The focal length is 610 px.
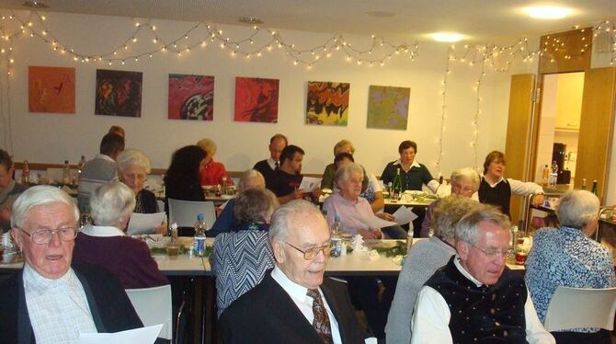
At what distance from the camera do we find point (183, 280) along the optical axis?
424cm

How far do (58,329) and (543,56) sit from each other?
7695mm

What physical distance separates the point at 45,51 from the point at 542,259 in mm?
7130

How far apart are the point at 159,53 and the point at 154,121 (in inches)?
37.4

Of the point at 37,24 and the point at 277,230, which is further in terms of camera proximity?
the point at 37,24

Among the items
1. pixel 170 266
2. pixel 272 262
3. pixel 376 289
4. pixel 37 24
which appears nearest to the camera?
pixel 272 262

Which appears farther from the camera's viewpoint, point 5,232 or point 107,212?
point 5,232

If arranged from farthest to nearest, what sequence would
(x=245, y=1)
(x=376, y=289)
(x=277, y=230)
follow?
(x=245, y=1)
(x=376, y=289)
(x=277, y=230)

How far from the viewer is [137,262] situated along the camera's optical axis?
3.22 metres

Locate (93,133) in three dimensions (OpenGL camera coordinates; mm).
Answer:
(-2980, 530, -8516)

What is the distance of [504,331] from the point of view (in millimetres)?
2768

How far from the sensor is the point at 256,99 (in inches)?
348

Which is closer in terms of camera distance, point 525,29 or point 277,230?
point 277,230

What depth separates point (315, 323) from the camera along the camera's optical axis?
2379 millimetres

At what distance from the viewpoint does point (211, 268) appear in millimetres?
3738

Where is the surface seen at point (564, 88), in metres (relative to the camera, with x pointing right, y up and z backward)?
(3.81, 1.23, -9.09)

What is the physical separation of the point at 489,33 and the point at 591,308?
531cm

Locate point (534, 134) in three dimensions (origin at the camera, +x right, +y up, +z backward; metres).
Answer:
(3.18, 0.52, -8.62)

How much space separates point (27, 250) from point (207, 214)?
3233 millimetres

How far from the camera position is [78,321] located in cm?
234

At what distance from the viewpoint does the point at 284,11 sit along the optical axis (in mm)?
6965

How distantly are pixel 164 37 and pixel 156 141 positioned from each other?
4.75ft

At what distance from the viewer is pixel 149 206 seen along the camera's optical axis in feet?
17.0
